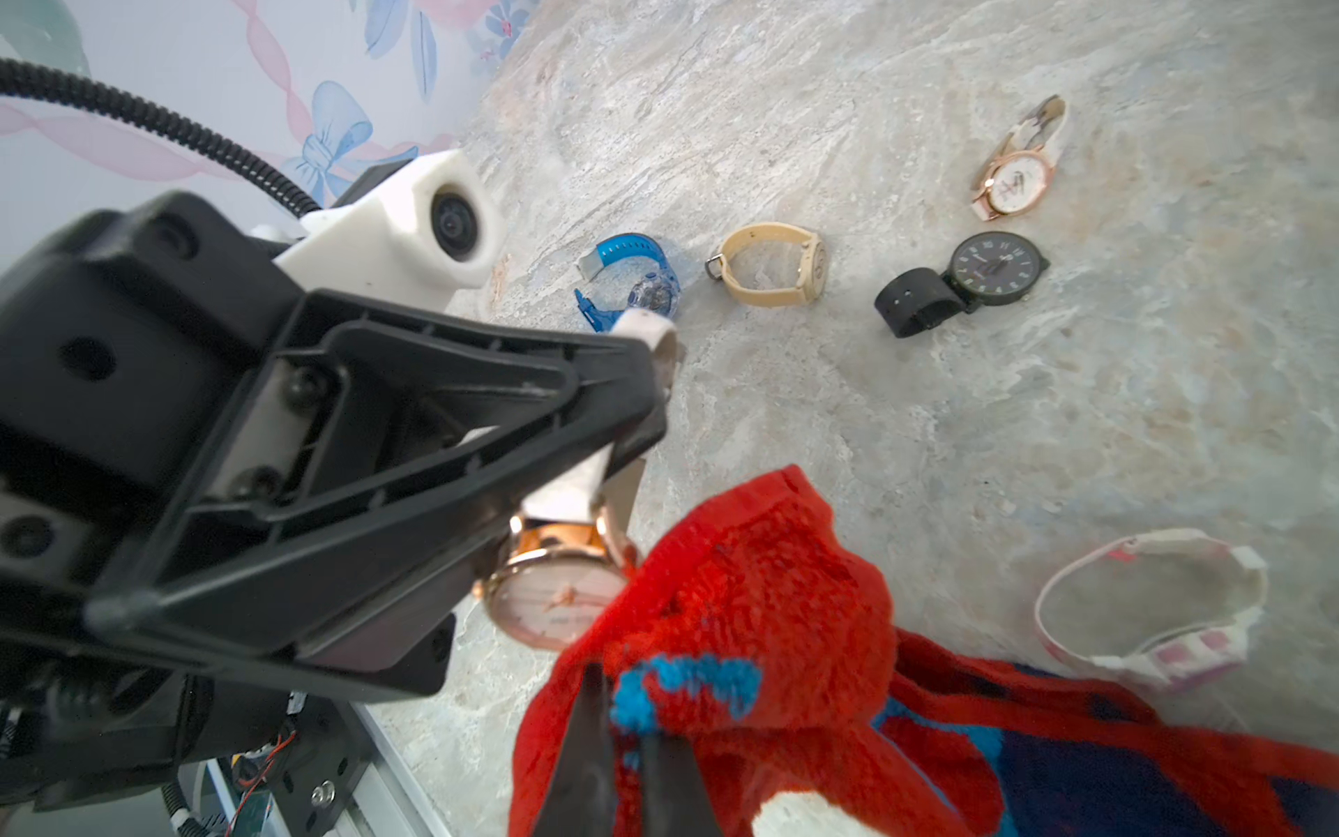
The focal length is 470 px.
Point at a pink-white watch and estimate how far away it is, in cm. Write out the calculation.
Location: (1151, 608)
Edge pixels: (1124, 684), (1174, 528)
Size in the image = sqrt((1174 - 1124)**2 + (684 - 528)**2) = 164 px
Real size ~ 6.0 cm
Distance = focal length * real size / size in the image = 470 * 6.0 / 164 = 17.2 cm
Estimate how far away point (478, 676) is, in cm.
29.6
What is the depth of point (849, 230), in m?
0.298
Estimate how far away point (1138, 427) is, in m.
0.207
